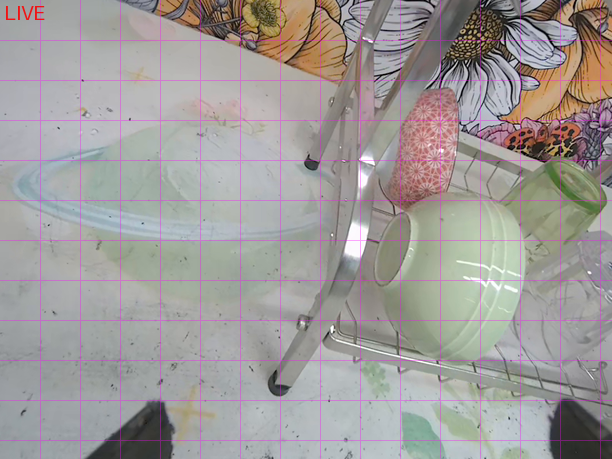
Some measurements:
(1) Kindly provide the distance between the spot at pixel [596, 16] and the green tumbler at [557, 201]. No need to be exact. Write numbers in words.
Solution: thirty-nine centimetres
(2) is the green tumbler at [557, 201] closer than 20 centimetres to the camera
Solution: no
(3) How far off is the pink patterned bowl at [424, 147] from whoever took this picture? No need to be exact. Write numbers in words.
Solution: twenty-six centimetres
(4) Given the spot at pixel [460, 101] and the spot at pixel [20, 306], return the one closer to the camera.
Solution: the spot at pixel [20, 306]
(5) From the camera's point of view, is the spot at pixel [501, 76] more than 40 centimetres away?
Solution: yes
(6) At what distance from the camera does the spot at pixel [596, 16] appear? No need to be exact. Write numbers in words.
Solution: forty-nine centimetres
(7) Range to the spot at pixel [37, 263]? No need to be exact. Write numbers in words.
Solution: twenty-nine centimetres
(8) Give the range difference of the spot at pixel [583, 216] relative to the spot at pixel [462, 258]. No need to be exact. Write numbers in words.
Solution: eight centimetres
